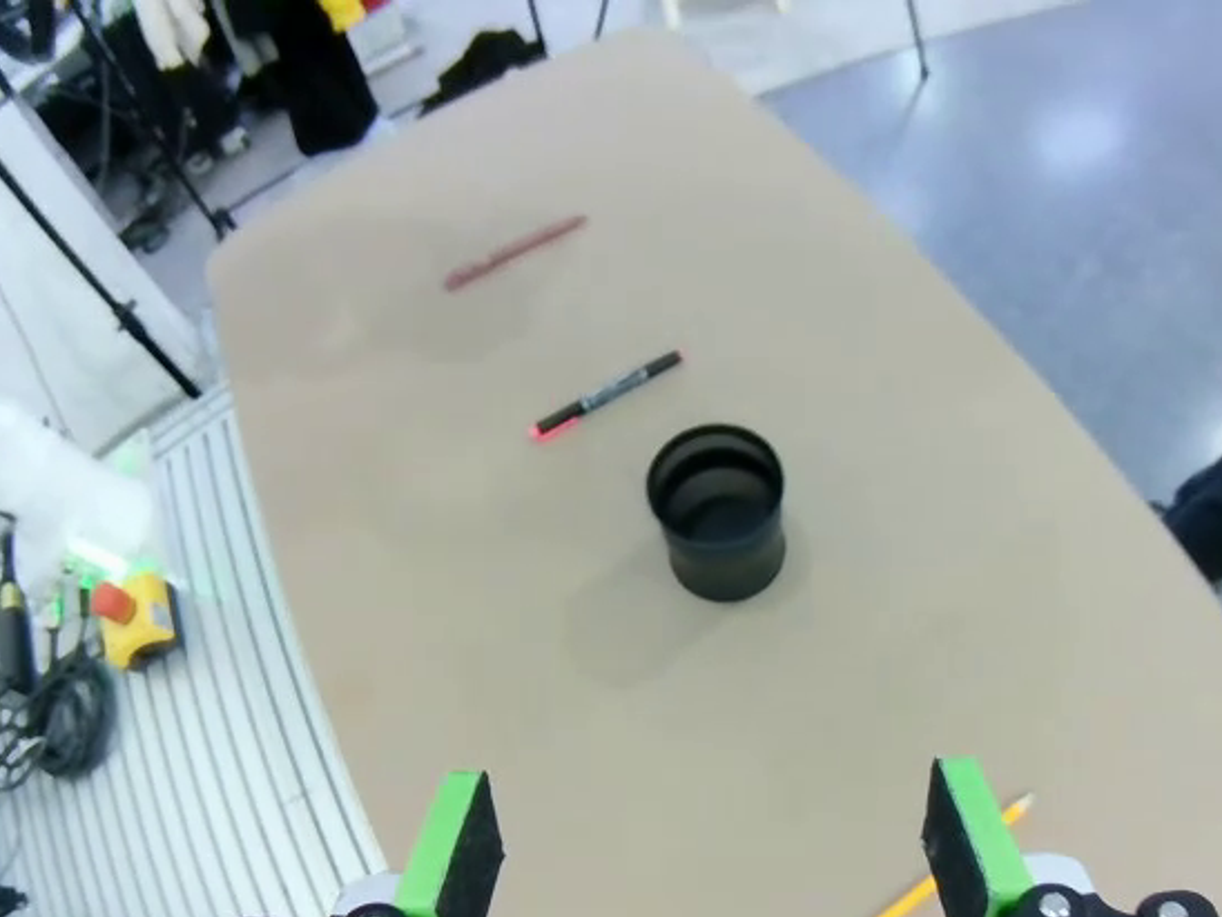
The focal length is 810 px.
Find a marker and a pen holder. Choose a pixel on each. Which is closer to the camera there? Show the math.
Marker: pixel (616, 389), depth ≈ 62.5 cm
Pen holder: pixel (714, 480), depth ≈ 53.3 cm
Comparison: 53.3 < 62.5
Closer to the camera: pen holder
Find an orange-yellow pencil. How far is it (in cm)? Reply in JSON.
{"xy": [888, 915], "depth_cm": 45.8}
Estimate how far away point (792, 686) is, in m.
0.528
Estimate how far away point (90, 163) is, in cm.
223.9
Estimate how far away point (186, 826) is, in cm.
66.4
